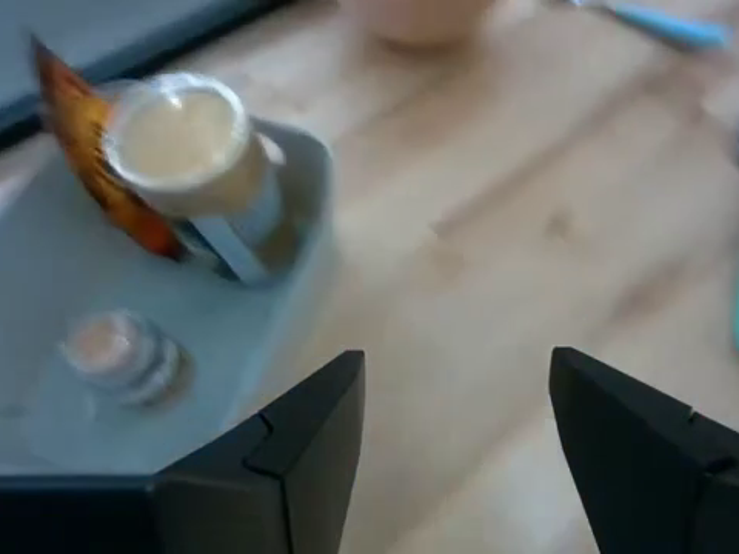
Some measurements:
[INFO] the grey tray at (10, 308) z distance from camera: 10.3 inches
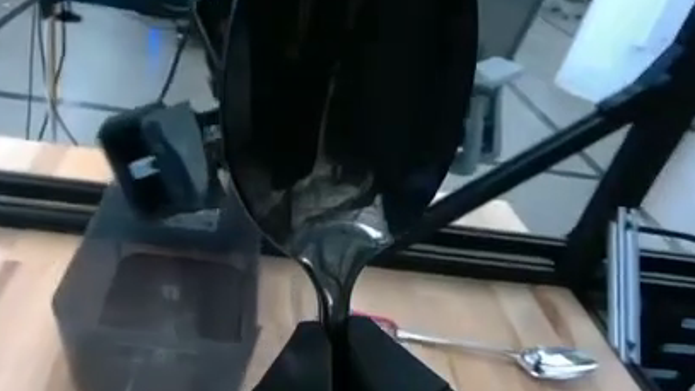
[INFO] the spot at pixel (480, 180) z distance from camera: 22.5 inches
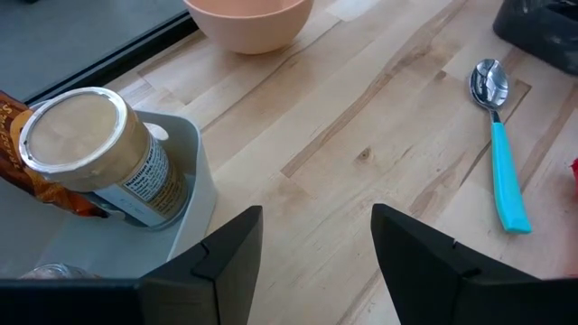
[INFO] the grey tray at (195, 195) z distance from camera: 7.9 inches
